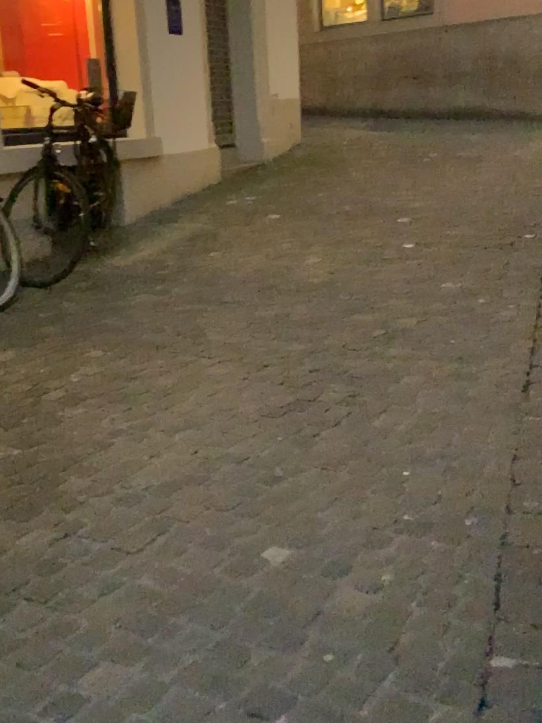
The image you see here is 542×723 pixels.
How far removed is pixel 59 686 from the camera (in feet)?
7.32

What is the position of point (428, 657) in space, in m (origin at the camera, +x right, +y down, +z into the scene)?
(0.35, 0.66, 2.31)

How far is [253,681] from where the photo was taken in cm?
223

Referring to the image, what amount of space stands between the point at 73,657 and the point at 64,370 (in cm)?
204

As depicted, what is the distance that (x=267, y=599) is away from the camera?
8.36ft

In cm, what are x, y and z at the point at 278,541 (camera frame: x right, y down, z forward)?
(2, 49, 283)

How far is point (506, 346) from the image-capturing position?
14.1 feet

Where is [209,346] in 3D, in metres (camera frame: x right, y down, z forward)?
(-0.26, -0.06, 4.45)

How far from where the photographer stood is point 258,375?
4092 mm

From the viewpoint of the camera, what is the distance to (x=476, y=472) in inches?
125

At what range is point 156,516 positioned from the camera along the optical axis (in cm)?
298

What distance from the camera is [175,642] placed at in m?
2.38

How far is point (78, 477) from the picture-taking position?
10.7 ft
